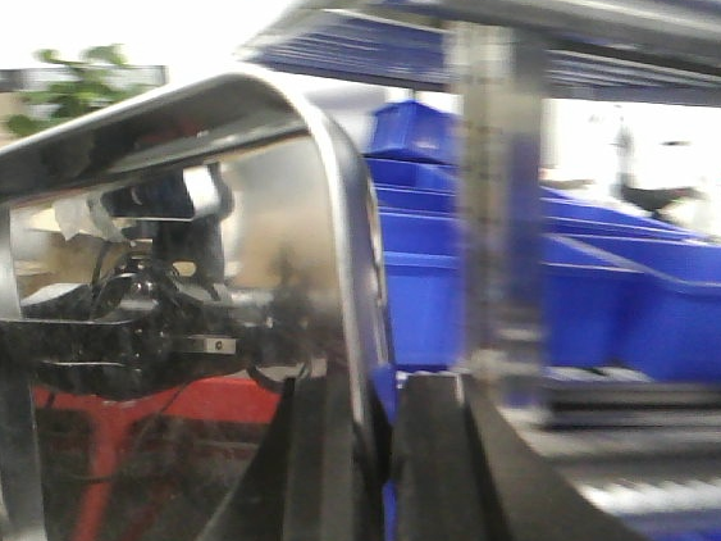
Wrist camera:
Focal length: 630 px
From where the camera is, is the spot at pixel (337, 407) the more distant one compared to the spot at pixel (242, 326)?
No
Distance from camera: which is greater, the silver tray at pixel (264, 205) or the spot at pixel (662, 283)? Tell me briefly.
Looks like the spot at pixel (662, 283).
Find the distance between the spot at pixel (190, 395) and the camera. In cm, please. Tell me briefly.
Approximately 18.9 cm.
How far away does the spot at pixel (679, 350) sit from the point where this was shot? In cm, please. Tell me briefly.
I'd say 86.2 cm.
